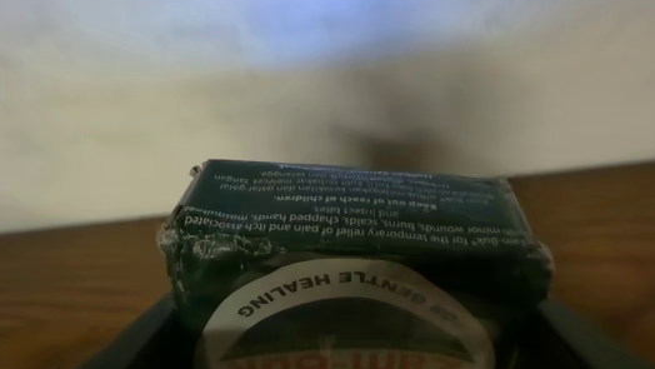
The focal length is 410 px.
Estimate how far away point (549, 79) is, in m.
0.20
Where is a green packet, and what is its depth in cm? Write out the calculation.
Location: (358, 274)
Edges: (169, 270), (551, 270)
Apparent span = 551 − 169 = 382 px
True span ≈ 6.5 cm
Distance from the camera = focal length × true span ÷ apparent span = 410 × 6.5 ÷ 382 = 7.0 cm
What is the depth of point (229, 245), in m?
0.07
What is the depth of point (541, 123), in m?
0.22
